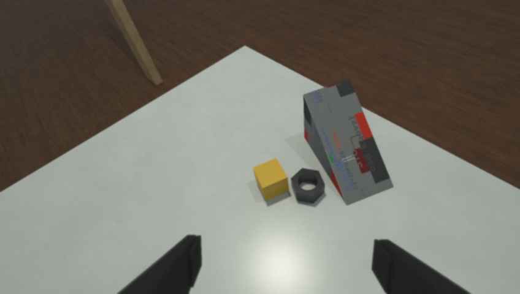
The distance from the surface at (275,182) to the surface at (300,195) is 3 cm.
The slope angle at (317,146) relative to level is 90 degrees.
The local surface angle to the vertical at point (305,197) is 1 degree.
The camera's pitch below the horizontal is 50 degrees.
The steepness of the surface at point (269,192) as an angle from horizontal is 90 degrees.
